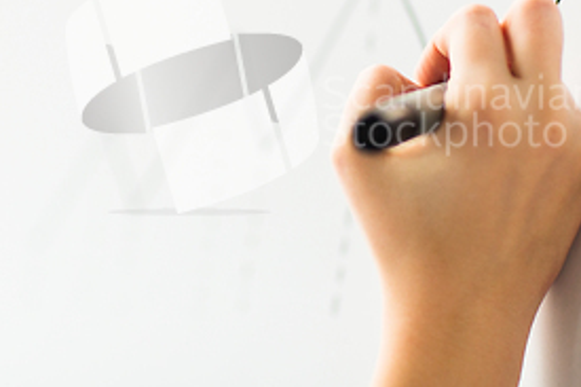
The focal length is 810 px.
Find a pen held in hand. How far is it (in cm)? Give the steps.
Pixel: (400, 119)
Edge pixels: (353, 142), (446, 89)
Size in pixels = sqrt((446 - 353)^2 + (142 - 89)^2) = 107 px
Physical size ≈ 3.6 cm
Depth = focal length * physical size / size in pixels = 810 * 3.6 / 107 = 27.3 cm
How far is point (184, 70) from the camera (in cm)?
38.5
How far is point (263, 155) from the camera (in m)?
0.370
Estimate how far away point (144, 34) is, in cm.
39.3
